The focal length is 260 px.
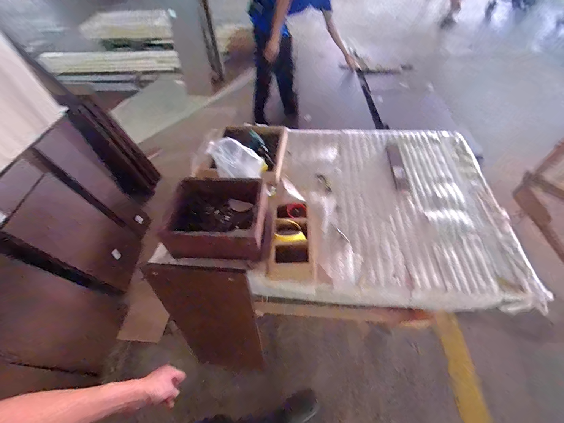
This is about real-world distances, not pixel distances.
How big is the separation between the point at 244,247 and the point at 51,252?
43.93 inches

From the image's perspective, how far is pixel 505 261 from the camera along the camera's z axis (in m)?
0.89

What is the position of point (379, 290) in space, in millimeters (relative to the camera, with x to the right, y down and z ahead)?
(313, 256, 832)

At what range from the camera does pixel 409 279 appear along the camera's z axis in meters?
0.83

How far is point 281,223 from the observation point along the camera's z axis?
92.2 cm

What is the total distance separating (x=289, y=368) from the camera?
4.693 feet

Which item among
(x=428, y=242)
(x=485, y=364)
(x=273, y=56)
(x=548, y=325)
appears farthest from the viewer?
(x=273, y=56)

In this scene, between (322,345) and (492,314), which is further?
(492,314)

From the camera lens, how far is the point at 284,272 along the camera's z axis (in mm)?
829

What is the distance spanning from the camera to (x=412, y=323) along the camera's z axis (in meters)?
1.36

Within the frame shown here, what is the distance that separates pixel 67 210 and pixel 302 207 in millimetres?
1184

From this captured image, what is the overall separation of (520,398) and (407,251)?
1.52 metres

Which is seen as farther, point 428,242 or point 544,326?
point 544,326

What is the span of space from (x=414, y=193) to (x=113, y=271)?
1694mm

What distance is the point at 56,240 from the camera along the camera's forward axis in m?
1.29

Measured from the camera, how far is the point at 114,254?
1.57m

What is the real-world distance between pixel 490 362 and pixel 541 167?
1.41m

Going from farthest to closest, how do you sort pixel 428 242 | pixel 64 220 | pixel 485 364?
1. pixel 485 364
2. pixel 64 220
3. pixel 428 242

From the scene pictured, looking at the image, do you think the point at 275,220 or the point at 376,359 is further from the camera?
the point at 376,359

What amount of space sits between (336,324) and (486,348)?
108.7 centimetres

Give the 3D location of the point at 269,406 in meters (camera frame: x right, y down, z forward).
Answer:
(-0.065, 1.024, 1.353)

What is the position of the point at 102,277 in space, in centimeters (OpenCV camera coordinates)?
(-105.3, 39.0, 151.5)

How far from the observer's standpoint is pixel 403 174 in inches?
44.37
